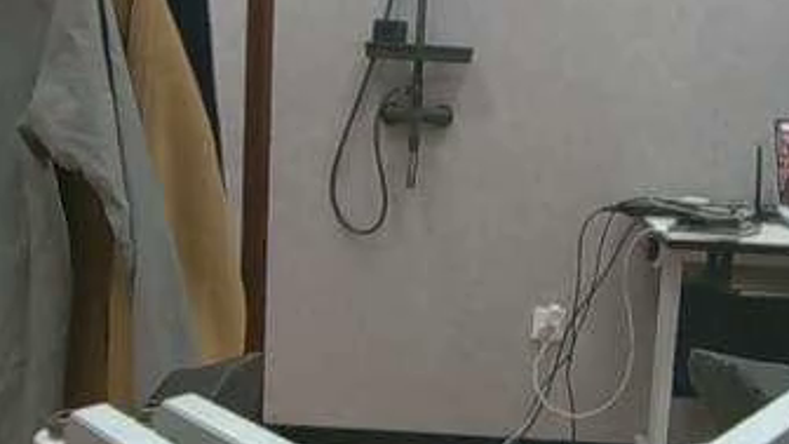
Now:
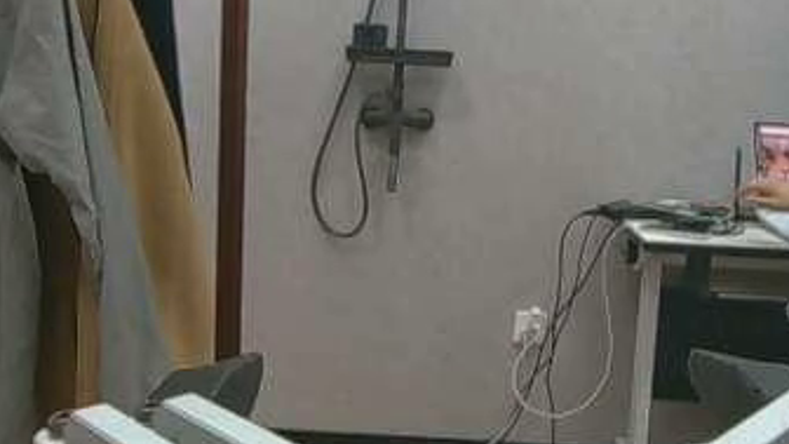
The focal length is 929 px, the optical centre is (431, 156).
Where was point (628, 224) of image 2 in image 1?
[647, 221]
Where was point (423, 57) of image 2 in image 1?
[443, 53]
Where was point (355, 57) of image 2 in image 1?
[375, 53]
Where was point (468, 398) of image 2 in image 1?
[486, 395]
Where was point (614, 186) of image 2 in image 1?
[632, 184]
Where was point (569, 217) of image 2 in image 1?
[587, 214]
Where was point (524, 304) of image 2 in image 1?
[543, 301]
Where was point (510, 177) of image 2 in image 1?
[529, 174]
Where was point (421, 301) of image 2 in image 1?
[439, 299]
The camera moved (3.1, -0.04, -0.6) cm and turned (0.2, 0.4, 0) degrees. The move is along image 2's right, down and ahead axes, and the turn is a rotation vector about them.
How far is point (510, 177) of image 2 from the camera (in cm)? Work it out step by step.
Match in image 1: (529, 174)
Lens distortion: small
With the camera's turn undone = (529, 174) rotated by (-0.2, -0.4, 0) degrees = (522, 177)
Shift in x = 522 - 510 = 12 px
Pixels from centre = 522 - 431 = 91 px
Depth = (focal length · move right - pixels from centre · move ahead) / shift = (929 · 3.1 - 91 · (-0.6)) / 12 = (2879.9 - (-54.6)) / 12 = 2934.5 / 12 = 244.5 cm
